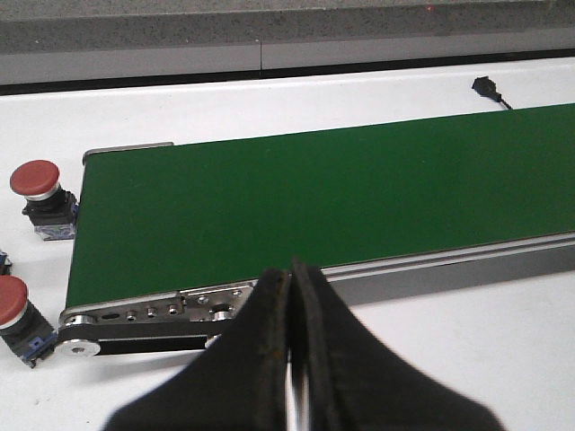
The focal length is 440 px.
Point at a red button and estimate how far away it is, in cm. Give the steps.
Position in the image: (34, 177)
Edge pixels: (11, 177), (57, 177)
Span in the image = 57 - 11 = 46 px
Physical span ≈ 3.6 cm
Depth = focal length * physical span / span in the image = 440 * 3.6 / 46 = 34.4 cm
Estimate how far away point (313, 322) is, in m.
0.087
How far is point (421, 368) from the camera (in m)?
0.354
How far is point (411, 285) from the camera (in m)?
0.377
